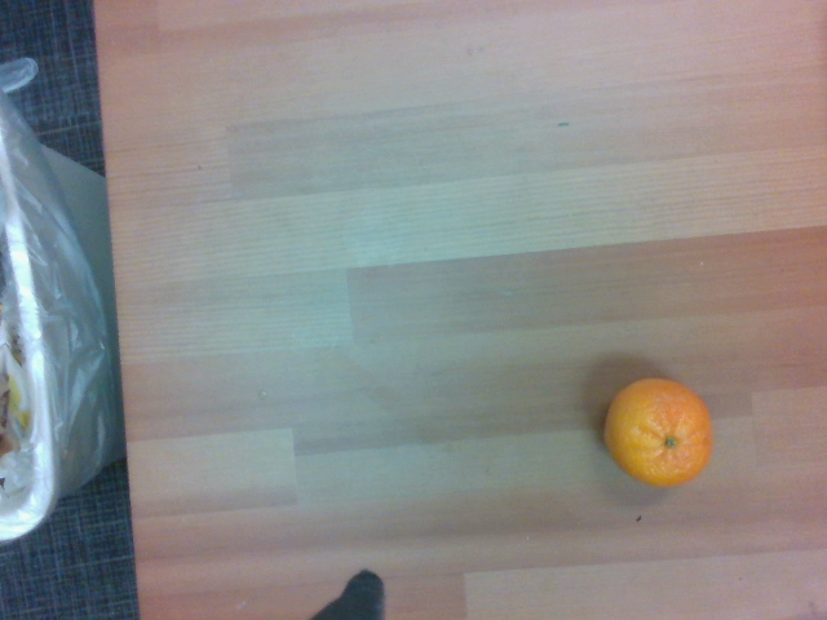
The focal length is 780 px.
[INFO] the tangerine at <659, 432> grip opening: 4.8 centimeters
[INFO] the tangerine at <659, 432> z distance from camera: 35.9 centimeters
